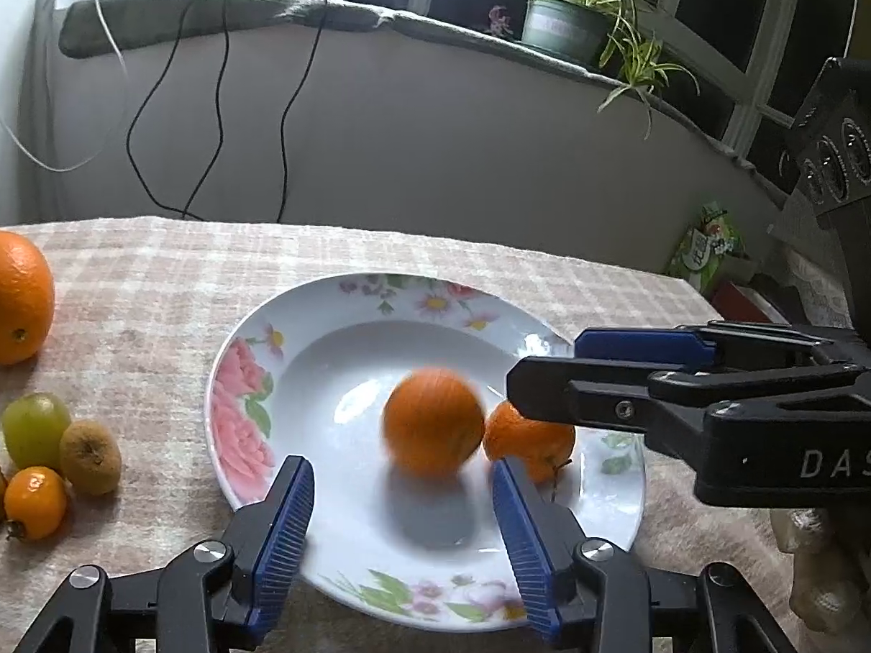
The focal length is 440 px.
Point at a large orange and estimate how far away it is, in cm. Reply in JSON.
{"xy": [434, 418], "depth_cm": 14.7}
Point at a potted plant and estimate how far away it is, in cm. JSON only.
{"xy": [577, 5], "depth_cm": 48.4}
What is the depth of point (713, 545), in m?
0.168
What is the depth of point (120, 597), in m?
0.063
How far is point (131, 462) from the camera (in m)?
0.147
